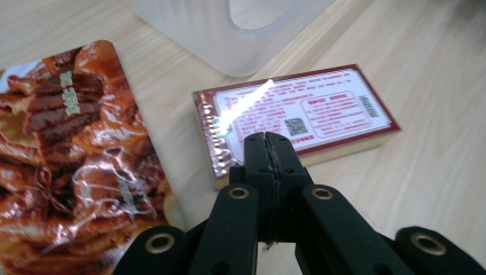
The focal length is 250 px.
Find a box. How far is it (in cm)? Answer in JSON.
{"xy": [321, 107], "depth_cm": 15.9}
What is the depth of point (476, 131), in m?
0.19
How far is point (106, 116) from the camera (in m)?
0.16
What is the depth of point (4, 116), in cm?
15.0
